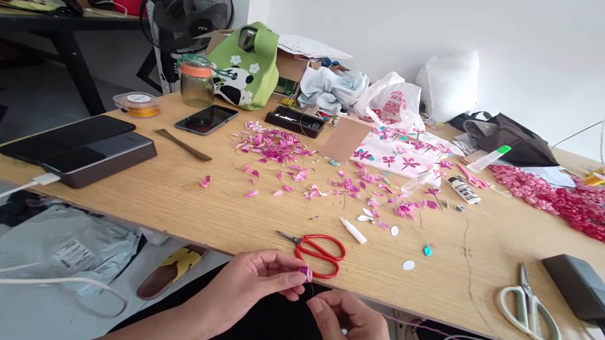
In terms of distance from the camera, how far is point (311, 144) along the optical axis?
58.9 cm

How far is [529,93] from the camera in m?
1.16

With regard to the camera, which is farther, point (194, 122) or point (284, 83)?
point (284, 83)

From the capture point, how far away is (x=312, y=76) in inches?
27.87

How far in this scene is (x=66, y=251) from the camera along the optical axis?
934 millimetres

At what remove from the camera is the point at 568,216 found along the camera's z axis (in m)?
0.62

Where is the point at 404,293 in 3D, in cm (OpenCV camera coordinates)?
(15.5, 24.5, 34.6)

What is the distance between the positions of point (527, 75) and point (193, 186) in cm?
182.2

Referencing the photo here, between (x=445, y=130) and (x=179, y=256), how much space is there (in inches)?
52.23

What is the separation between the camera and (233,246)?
34.6 centimetres

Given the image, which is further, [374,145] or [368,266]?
[374,145]

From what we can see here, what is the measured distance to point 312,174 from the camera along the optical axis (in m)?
0.50

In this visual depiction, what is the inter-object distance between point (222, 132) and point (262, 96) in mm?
200

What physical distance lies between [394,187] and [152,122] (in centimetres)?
59.8

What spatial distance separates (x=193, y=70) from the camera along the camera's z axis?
1.704 feet

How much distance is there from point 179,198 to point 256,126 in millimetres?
306

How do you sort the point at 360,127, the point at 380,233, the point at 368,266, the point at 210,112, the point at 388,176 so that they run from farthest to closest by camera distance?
the point at 210,112 → the point at 388,176 → the point at 360,127 → the point at 380,233 → the point at 368,266

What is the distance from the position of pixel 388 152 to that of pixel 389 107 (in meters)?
0.37

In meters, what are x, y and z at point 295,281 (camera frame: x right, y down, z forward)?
(-0.006, 0.166, 0.268)

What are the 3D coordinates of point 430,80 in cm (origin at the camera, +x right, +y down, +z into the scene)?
(60.7, -56.5, 96.2)

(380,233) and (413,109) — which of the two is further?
(413,109)

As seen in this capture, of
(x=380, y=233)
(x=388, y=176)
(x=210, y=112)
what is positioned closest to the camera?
(x=380, y=233)

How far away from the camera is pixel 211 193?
0.41 m
